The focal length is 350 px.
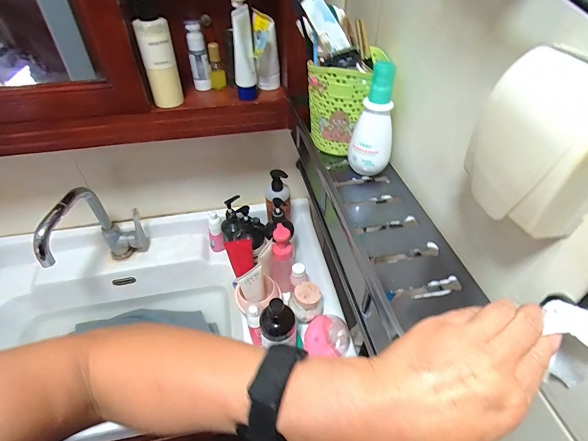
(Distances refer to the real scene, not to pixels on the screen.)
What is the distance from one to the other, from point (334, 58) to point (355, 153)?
0.13 meters

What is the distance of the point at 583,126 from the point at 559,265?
126mm

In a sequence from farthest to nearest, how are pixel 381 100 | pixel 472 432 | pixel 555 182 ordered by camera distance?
pixel 381 100 > pixel 555 182 > pixel 472 432

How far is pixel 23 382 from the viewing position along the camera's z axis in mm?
225

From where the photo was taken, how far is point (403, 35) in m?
0.51

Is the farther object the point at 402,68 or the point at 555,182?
the point at 402,68

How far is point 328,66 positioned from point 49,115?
18.21 inches

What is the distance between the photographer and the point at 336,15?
49.2cm

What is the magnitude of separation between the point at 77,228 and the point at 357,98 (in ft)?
2.48

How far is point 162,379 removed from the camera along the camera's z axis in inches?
9.77

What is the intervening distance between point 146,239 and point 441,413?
33.25 inches

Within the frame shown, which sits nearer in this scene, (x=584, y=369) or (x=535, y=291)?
(x=584, y=369)

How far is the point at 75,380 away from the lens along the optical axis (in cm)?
23.8

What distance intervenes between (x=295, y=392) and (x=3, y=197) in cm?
82.1

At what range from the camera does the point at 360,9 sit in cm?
62.7

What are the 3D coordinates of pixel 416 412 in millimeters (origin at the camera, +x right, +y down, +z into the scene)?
(74, 116, 210)

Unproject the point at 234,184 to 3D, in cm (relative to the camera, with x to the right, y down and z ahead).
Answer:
(-14.8, -9.0, 86.8)

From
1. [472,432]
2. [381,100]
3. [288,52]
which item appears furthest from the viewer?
[288,52]

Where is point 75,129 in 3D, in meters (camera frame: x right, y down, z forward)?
(-0.377, -0.156, 0.599)

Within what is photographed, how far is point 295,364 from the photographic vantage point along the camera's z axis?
0.24 metres

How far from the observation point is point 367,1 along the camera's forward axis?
0.60 metres

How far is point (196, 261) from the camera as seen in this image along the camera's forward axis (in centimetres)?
89.8

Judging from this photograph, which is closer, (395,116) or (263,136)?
(395,116)
